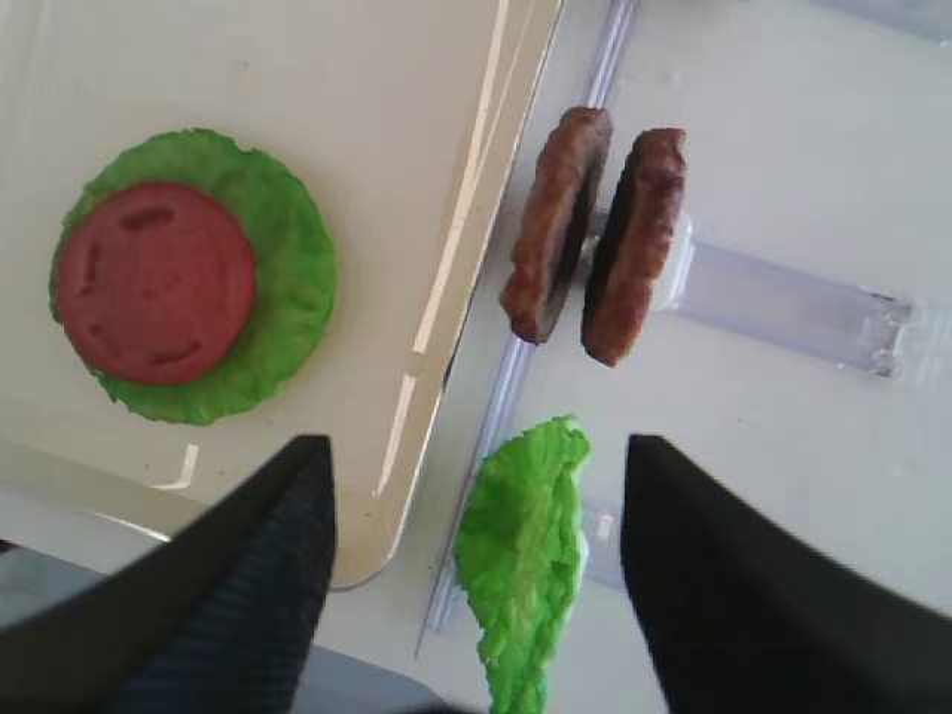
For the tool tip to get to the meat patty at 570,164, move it 3.1 cm right, 3.3 cm up and 13.6 cm forward.
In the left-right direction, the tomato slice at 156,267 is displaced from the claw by 13.2 cm left.
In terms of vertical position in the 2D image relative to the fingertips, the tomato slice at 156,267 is further up.
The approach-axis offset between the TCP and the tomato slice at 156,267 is 18.8 cm.
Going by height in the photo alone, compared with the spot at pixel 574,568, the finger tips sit higher.
